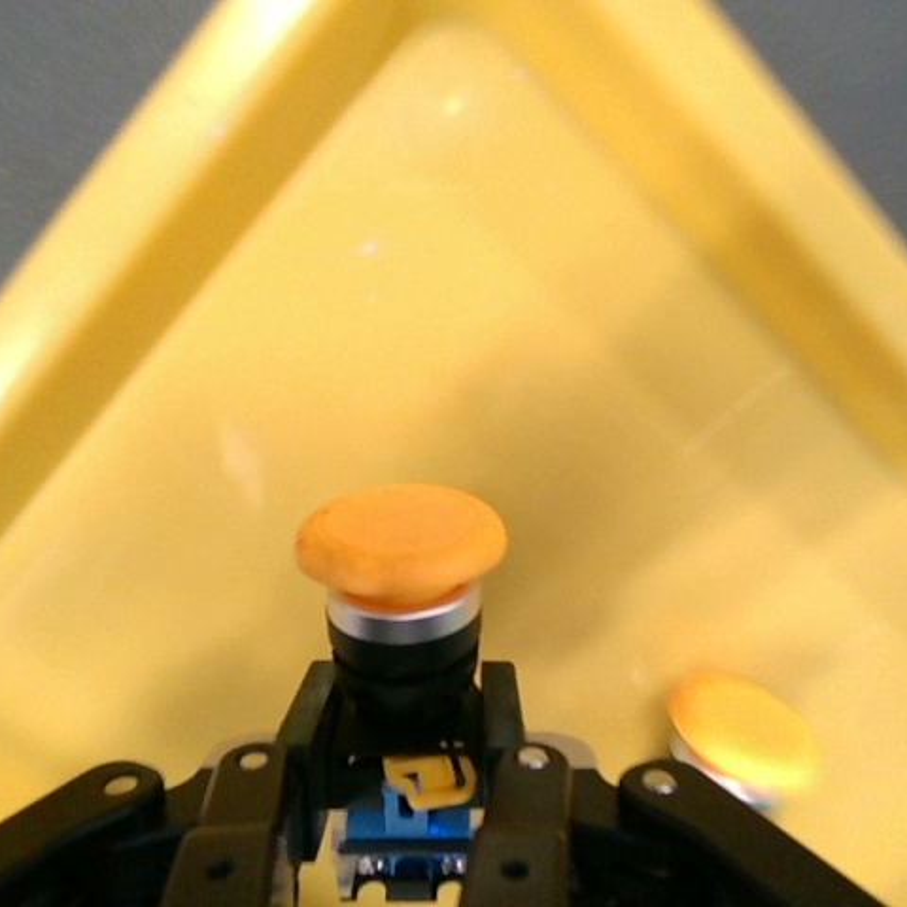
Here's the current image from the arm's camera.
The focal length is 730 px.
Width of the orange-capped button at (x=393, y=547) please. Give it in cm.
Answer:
I'd put it at 3.8 centimeters.
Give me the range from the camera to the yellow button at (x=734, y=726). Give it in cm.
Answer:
The depth is 19.5 centimeters.
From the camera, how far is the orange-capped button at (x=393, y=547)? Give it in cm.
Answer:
About 13.0 centimeters.
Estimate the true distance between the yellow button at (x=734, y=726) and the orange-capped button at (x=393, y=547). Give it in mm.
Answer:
roughly 122 millimeters
